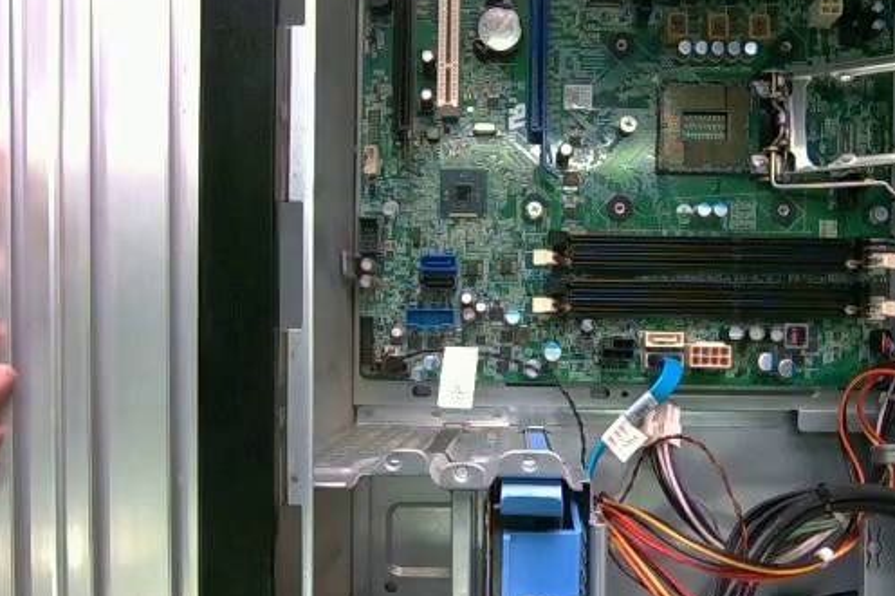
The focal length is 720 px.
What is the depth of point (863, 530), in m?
0.291
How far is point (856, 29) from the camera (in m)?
0.322
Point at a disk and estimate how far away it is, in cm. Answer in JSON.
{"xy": [529, 535], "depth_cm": 19.0}
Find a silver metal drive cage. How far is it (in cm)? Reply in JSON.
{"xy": [468, 573], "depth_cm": 19.4}
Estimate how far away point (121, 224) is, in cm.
35.0
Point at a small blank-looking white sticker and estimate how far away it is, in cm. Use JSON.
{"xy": [459, 378], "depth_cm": 27.1}
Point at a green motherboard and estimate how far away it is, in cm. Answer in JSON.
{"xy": [648, 150], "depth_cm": 32.8}
